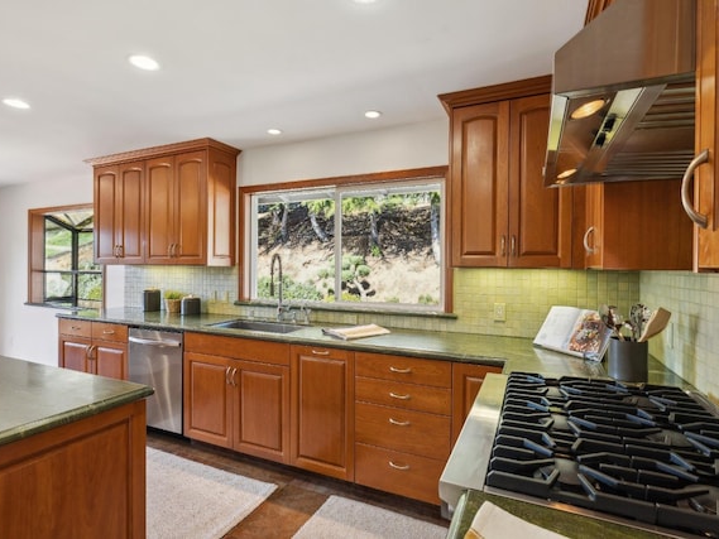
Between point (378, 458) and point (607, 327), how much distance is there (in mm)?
1385

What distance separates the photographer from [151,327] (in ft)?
10.1

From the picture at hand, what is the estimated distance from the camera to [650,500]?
0.75 m

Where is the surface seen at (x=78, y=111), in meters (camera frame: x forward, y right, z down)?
(2.73, -1.86, -1.05)

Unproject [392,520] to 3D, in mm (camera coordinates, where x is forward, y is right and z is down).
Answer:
(2168, 176, 1338)

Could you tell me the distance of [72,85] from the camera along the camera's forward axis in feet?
7.64

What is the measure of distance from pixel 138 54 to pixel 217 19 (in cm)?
56

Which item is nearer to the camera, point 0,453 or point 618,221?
point 0,453

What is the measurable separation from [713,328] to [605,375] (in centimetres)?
48

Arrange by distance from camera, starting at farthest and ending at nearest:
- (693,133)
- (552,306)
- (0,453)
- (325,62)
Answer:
(552,306), (325,62), (0,453), (693,133)

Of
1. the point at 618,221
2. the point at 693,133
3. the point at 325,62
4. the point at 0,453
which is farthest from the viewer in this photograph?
the point at 325,62

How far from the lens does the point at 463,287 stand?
2.73 m

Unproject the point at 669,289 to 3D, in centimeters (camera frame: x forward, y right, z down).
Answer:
(180, 138, 9)

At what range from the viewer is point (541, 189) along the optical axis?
224 centimetres

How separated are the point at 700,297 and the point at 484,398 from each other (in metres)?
0.88

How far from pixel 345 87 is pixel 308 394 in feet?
6.01

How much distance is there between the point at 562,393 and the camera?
141 centimetres

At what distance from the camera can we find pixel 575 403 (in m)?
1.29

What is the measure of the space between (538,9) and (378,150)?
1.52 m

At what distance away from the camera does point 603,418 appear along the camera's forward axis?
116 cm

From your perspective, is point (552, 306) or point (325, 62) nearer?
point (325, 62)

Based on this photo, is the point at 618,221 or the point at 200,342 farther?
the point at 200,342

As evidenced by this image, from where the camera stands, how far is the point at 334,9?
5.34ft
